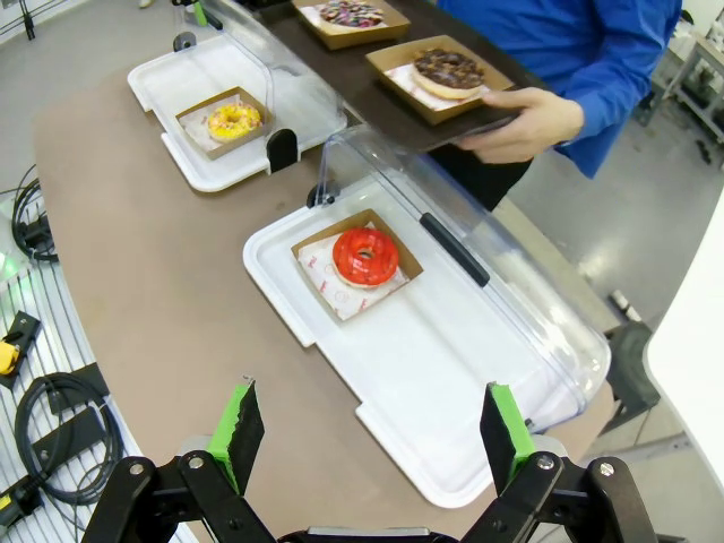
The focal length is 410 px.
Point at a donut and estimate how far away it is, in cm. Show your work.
Pixel: (365, 255)
Edge pixels: (333, 257), (398, 257)
Span in pixels = 398 - 333 = 65 px
Physical span ≈ 9.2 cm
Distance from the camera = focal length · physical span / span in pixels = 410 · 9.2 / 65 = 58.0 cm
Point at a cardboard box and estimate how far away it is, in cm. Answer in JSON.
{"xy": [388, 59], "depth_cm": 42.6}
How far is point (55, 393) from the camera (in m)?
0.544
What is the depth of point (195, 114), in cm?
67.7
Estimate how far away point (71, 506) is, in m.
0.474
